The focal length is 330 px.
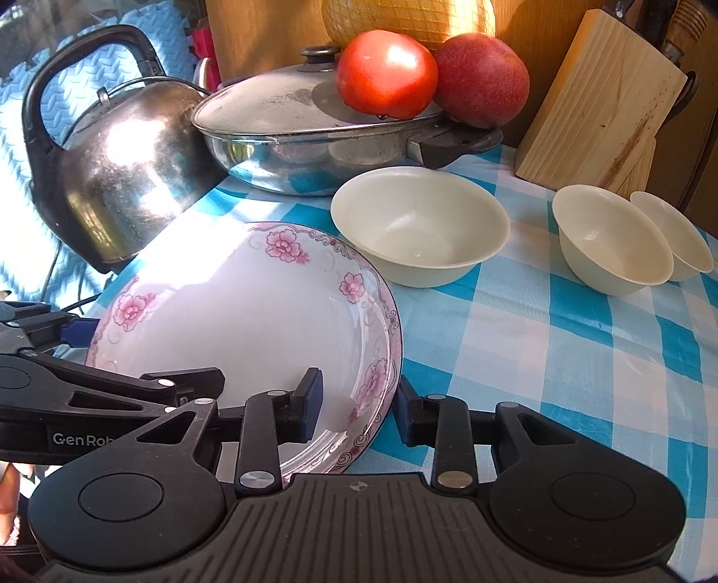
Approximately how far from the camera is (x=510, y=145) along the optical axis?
0.362m

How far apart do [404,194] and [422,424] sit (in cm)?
18.9

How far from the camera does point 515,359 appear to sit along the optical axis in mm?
183

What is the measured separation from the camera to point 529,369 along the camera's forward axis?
0.179 m

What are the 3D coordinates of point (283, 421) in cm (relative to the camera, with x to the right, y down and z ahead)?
(-2.2, 3.5, 9.3)

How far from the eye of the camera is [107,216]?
27.9 cm

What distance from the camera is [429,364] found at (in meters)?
0.185

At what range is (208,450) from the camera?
0.073 m

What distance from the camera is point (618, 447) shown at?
14.1 centimetres

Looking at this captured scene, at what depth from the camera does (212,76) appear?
1.620 feet

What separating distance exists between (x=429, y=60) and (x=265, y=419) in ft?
0.722

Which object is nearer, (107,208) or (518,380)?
(518,380)

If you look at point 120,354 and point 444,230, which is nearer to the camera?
point 120,354

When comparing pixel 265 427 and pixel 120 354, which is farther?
pixel 120 354

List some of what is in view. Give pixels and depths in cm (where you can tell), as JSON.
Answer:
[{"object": "red apple", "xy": [483, 81], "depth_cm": 18.6}, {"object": "plate", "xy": [251, 323], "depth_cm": 17.6}, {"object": "glass lid", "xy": [310, 117]}, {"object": "blue-and-white checked tablecloth", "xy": [584, 350], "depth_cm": 18.4}, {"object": "tomato", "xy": [386, 72], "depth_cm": 16.8}, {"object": "large cream bowl", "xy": [420, 227], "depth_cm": 24.4}]

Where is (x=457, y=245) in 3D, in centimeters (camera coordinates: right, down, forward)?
(7.1, -4.2, 23.0)

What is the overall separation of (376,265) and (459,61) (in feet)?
0.537

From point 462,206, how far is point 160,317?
0.702ft
